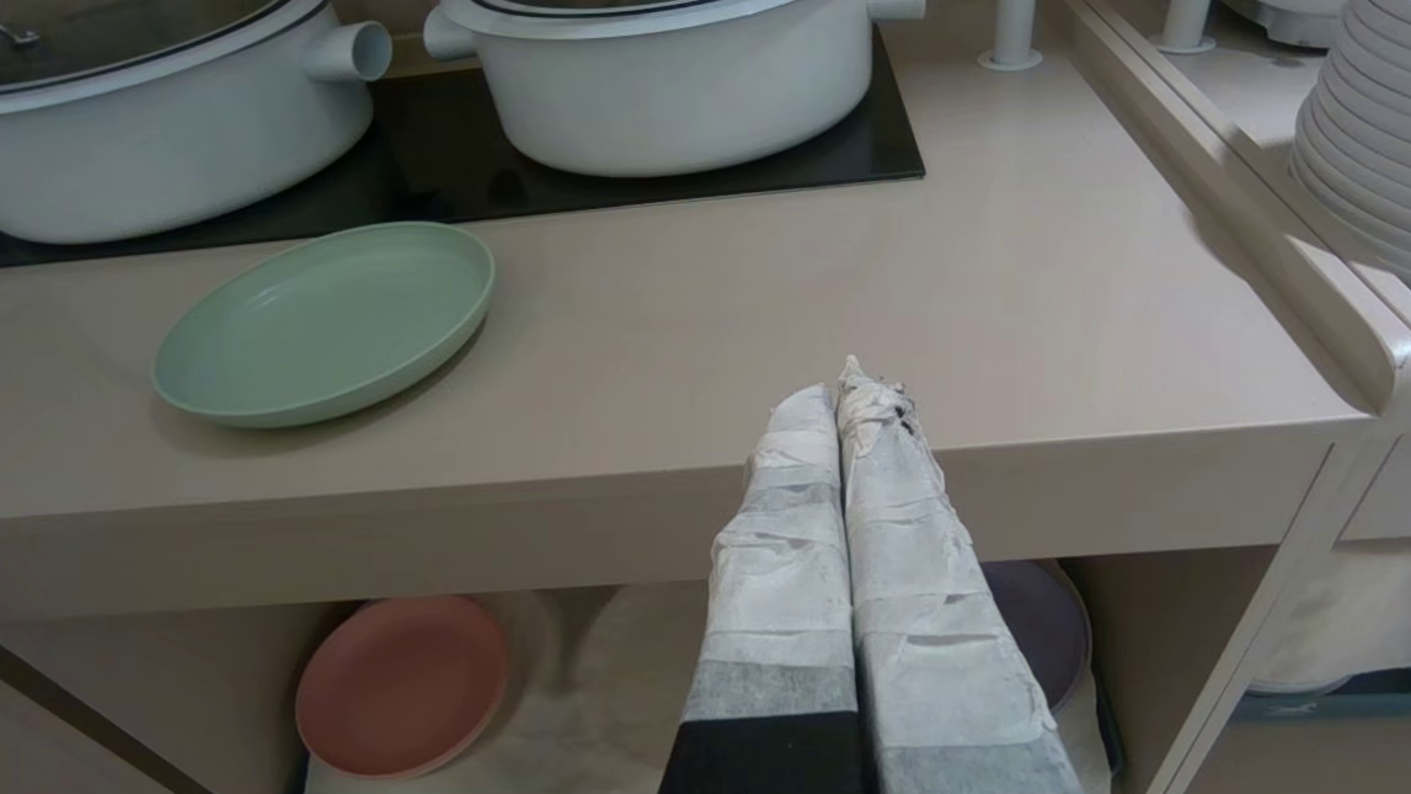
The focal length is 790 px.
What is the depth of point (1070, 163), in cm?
51.6
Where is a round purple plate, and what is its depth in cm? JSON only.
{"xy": [1037, 622], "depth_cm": 70.8}
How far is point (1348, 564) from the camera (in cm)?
55.8
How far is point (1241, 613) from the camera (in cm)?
46.6
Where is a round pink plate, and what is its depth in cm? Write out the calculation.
Location: (400, 683)
Endpoints: (296, 694), (509, 681)
Span in pixels = √((509 - 296)² + (694 - 681)²) = 213 px
Physical span ≈ 19.7 cm
Depth = focal length · physical span / span in pixels = 790 · 19.7 / 213 = 73.1 cm
